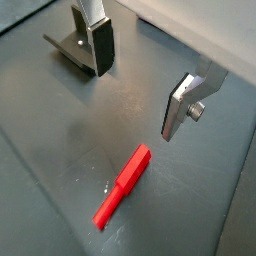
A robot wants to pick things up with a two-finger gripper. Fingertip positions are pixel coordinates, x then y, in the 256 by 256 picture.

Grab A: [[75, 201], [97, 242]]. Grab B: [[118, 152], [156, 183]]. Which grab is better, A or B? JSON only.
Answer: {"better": "B", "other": "slips"}

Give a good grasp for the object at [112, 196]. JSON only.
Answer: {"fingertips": [[112, 173], [135, 200]]}

